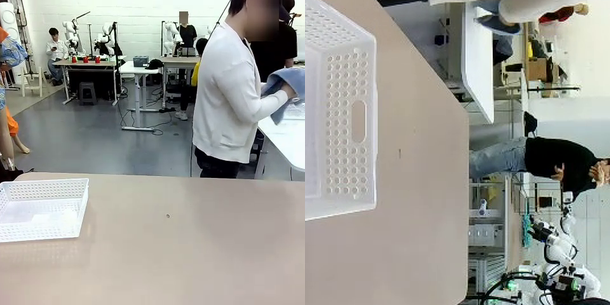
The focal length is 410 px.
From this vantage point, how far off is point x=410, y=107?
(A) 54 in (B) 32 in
(B) 32 in

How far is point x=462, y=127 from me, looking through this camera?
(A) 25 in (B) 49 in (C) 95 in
(B) 49 in

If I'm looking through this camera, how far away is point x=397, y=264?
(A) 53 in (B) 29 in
(B) 29 in

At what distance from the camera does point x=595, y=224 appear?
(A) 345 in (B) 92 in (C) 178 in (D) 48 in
(C) 178 in

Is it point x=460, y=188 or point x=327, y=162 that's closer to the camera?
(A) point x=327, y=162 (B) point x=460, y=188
(A) point x=327, y=162

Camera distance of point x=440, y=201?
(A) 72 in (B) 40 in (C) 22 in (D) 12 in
(B) 40 in

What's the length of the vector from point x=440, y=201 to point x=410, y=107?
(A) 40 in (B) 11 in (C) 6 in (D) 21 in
(B) 11 in

